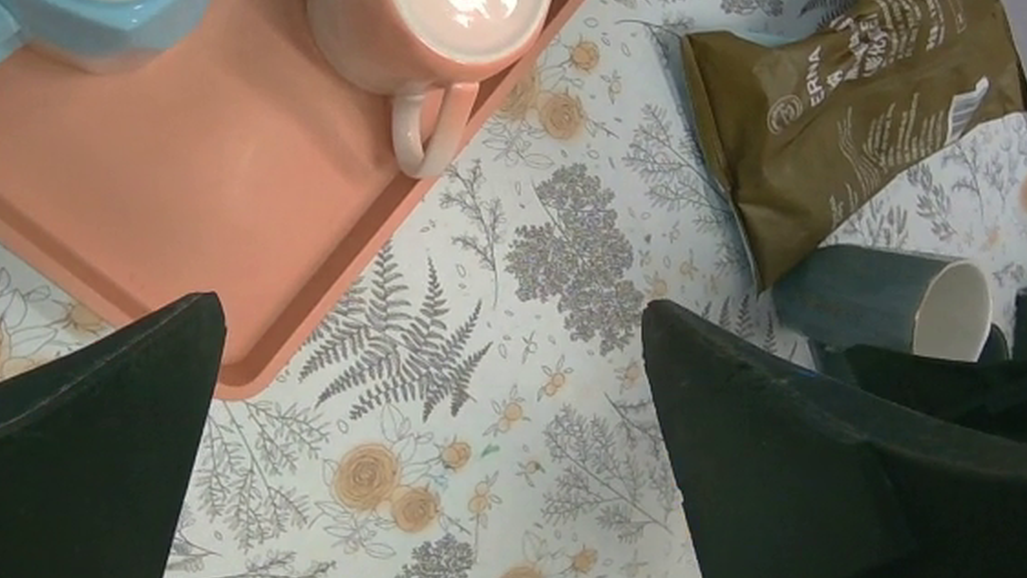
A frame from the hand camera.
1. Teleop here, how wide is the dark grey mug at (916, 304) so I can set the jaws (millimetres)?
It measures about 62 mm.
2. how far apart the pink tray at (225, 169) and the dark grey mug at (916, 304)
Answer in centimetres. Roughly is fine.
About 40 cm apart.
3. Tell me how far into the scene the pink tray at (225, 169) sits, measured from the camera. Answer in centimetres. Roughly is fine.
The depth is 34 cm.
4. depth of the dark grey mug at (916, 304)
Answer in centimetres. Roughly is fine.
Its depth is about 43 cm.
